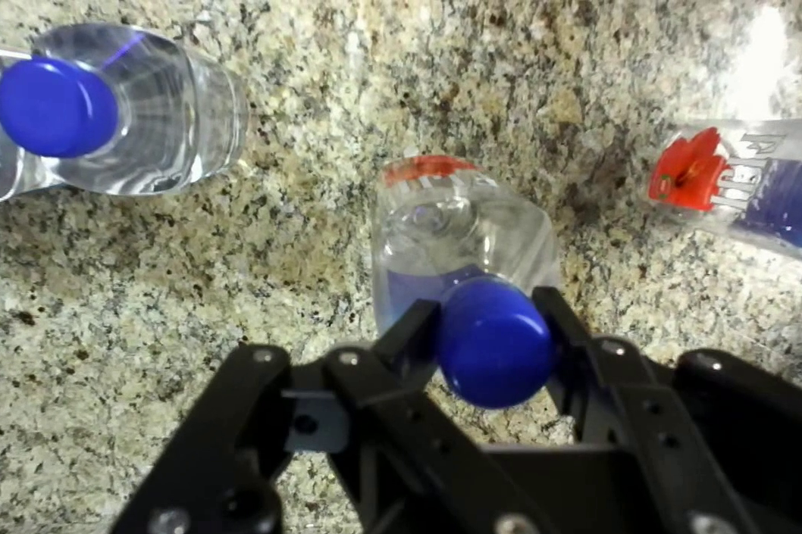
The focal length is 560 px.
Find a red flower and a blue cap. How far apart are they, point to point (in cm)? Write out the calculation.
Red flower: pixel (691, 165), depth ≈ 31.3 cm
Blue cap: pixel (54, 97), depth ≈ 16.6 cm
Gap in the image plane ≈ 27.1 cm
Depth gap = 31.3 - 16.6 = 14.7 cm
Distance = √(gap in the image plane² + depth gap²) = √(27.1² + 14.7²) = 30.8 cm
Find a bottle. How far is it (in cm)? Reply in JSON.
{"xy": [465, 247], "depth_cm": 19.0}
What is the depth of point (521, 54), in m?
0.344
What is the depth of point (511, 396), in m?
0.143
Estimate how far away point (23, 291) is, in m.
0.360
